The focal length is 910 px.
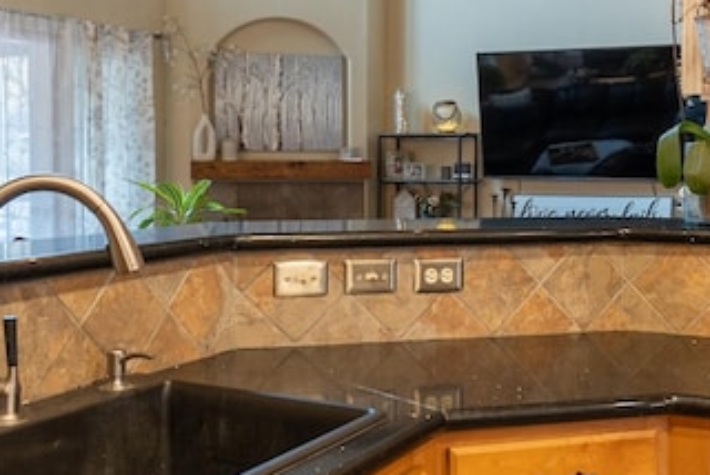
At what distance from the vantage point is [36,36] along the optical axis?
566 centimetres

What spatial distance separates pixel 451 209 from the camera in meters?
6.85

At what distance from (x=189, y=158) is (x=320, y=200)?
39.9 inches

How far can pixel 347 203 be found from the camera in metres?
6.75

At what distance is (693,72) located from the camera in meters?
2.14

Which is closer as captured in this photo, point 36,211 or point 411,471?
point 411,471

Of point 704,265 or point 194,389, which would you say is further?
point 704,265

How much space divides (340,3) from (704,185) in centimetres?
492

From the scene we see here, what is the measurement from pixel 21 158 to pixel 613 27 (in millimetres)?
4064

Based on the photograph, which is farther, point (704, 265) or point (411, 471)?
point (704, 265)

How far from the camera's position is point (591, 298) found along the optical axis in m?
2.10

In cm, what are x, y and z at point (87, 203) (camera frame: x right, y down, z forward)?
(-39, -5, 133)

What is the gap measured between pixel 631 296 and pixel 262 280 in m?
0.85

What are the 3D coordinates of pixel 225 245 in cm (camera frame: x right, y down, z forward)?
(-27, 1, 189)

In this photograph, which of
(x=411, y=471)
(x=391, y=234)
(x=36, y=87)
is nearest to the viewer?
(x=411, y=471)

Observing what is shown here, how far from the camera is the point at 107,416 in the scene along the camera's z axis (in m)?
1.50

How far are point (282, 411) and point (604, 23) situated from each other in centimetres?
548

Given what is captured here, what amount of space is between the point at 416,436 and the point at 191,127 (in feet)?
18.4

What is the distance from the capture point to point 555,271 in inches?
81.5

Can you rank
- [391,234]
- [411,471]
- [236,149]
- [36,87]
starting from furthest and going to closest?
[236,149] → [36,87] → [391,234] → [411,471]

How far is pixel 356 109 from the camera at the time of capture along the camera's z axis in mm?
6767

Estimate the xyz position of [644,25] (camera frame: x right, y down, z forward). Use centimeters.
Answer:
(202, -148, 621)

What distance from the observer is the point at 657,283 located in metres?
2.07
